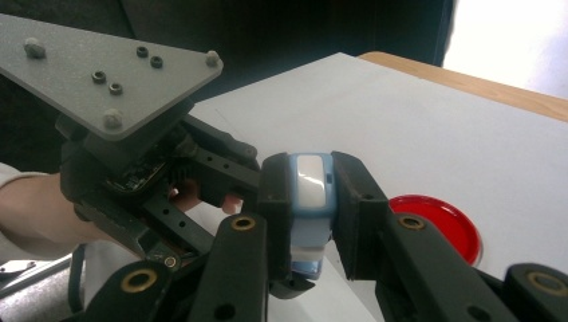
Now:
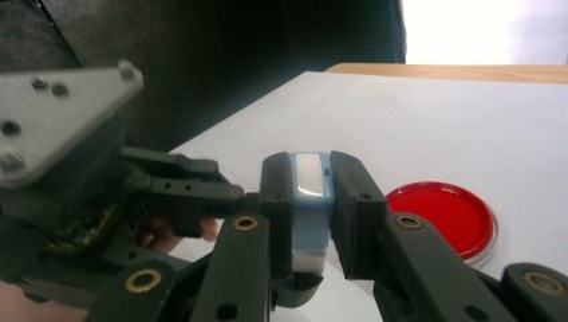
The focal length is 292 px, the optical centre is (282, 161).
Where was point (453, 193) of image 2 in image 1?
[451, 214]
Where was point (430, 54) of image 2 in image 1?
[471, 58]
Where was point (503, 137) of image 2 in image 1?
[515, 170]
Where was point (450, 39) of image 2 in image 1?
[497, 47]
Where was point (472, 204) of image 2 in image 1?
[466, 228]
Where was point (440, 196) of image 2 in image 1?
[439, 213]
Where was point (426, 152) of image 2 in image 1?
[437, 166]
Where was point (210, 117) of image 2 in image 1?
[234, 74]
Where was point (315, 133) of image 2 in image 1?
[334, 120]
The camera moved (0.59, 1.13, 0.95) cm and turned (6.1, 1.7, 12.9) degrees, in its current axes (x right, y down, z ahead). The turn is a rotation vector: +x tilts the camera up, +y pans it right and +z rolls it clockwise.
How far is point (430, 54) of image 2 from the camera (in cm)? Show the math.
Same point in image 1: (471, 58)
Lens distortion: small
With the camera's turn undone = (471, 58) rotated by (-6.1, -1.7, -12.9) degrees = (430, 57)
Shift in y = 57 - 54 = 3 px, too small to triangulate
Depth: about 150.1 cm
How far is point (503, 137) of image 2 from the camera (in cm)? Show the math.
Same point in image 1: (515, 170)
Lens distortion: small
With the camera's turn undone = (515, 170) rotated by (-6.1, -1.7, -12.9) degrees = (501, 150)
Shift in y = 150 - 137 = 13 px
Pixels from centre = 150 - 161 = -11 px
Depth = (focal length * move down - pixels from centre * move ahead) / shift = (292 * 1.13 - (-11) * 0.95) / 13 = (329.96 - (-10.45)) / 13 = 340.41 / 13 = 26.2 cm
